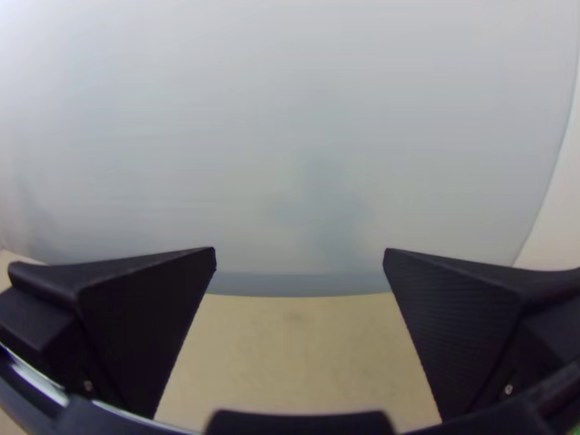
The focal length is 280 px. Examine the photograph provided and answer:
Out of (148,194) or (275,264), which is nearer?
(148,194)

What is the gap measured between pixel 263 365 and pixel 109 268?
13.99 inches

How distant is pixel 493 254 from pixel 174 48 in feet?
2.713

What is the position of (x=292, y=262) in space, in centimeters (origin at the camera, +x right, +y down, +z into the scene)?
(0.4, 9.4, 57.7)

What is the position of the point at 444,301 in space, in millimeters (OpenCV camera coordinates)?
(43, 25, 67)

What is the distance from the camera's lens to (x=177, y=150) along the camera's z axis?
44.2 centimetres

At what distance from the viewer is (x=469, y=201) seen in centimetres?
48.2

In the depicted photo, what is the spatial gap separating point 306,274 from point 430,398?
14.60 inches

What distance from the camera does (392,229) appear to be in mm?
524

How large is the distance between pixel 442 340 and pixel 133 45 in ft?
1.667

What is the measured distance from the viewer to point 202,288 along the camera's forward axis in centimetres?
9.8

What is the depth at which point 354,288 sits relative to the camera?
2.045 feet

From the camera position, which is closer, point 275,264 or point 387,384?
point 387,384

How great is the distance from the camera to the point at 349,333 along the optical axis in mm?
391

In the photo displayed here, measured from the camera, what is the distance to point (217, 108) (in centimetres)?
39.8

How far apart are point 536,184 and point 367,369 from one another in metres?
0.553

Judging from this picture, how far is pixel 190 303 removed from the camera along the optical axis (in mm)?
89

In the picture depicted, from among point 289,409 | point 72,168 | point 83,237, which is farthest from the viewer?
point 83,237

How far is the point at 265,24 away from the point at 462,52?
314mm

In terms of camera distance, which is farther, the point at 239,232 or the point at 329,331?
the point at 239,232

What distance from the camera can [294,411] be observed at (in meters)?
0.295

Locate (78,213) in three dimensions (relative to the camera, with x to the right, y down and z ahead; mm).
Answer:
(-524, 7, 539)

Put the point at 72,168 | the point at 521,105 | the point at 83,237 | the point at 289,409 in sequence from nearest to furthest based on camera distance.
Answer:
the point at 289,409, the point at 521,105, the point at 72,168, the point at 83,237
